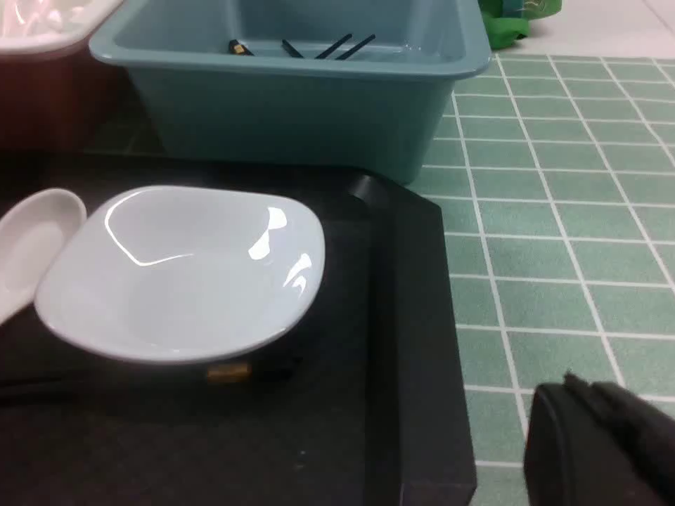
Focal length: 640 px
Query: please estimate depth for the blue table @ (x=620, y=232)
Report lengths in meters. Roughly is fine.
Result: Maybe 0.39 m.
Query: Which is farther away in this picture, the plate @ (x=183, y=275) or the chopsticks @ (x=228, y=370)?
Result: The farther one is the plate.
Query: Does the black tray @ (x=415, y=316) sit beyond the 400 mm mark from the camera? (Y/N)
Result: N
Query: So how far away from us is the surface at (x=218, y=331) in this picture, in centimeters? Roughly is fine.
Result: It's about 30 cm away.
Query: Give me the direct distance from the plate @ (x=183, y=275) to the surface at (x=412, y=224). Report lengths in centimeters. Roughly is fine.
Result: Around 12 cm.
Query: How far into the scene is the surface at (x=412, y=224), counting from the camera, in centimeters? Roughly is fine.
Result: Looks like 34 cm.
